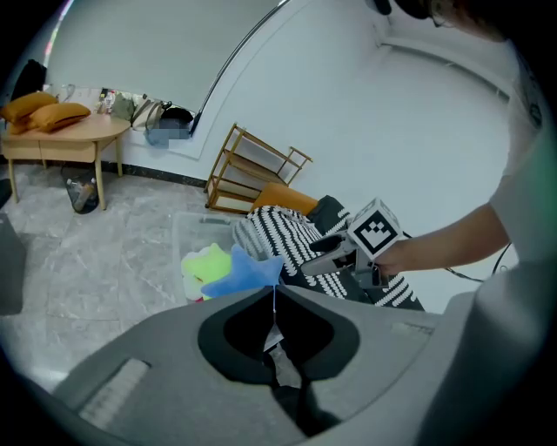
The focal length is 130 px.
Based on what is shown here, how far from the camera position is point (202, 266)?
1.798ft

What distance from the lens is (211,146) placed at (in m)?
0.973

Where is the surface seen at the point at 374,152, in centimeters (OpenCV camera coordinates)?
(85.9, -58.9, 89.2)

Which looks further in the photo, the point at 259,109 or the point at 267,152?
the point at 267,152

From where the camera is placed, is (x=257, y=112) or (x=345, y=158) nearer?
(x=257, y=112)

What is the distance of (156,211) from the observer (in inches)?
28.63

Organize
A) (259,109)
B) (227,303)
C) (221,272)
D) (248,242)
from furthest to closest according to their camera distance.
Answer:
(259,109) → (248,242) → (221,272) → (227,303)

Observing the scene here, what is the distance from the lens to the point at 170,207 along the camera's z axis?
82.5 centimetres

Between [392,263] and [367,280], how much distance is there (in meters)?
0.057

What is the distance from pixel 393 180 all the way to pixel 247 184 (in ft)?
4.573

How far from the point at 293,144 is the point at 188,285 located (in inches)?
60.19

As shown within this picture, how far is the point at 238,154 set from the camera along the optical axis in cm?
110.6

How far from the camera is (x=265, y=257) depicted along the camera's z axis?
0.697m

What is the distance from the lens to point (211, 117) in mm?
796

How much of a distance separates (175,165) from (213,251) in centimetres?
85.3

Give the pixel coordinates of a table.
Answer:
(61, 131)

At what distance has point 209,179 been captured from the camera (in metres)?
1.111

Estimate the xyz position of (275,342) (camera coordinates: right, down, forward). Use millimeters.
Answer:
(3, 431, 362)
